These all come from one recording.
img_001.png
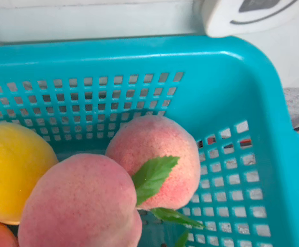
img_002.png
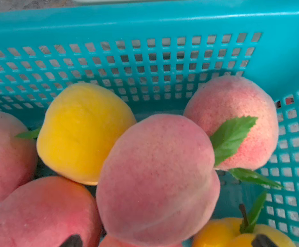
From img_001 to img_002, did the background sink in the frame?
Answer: no
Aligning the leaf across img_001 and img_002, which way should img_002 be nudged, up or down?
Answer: down
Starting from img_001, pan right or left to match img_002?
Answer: left
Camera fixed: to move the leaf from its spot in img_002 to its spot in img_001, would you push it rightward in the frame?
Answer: no
